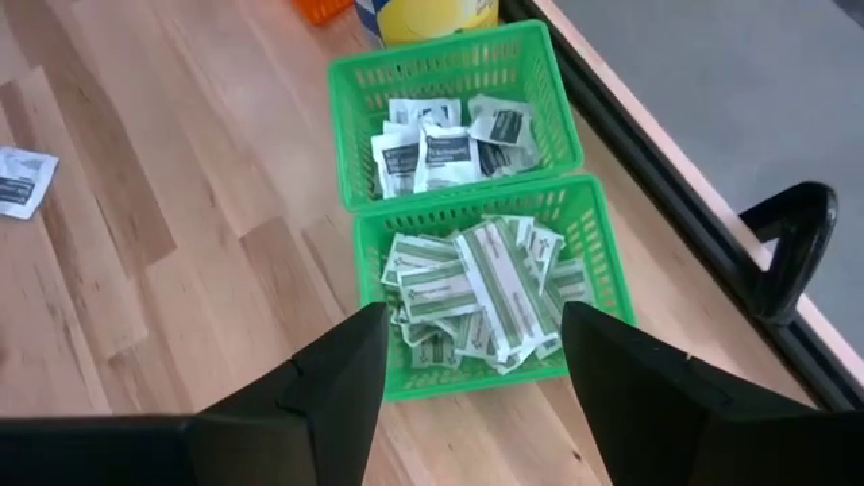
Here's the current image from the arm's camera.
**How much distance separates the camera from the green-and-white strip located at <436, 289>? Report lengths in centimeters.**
27.0 centimeters

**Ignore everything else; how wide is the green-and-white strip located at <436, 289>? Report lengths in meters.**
0.044 meters

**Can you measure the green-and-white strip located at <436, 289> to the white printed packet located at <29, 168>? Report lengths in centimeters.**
36.1 centimeters

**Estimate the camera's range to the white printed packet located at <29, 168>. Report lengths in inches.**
14.1 inches

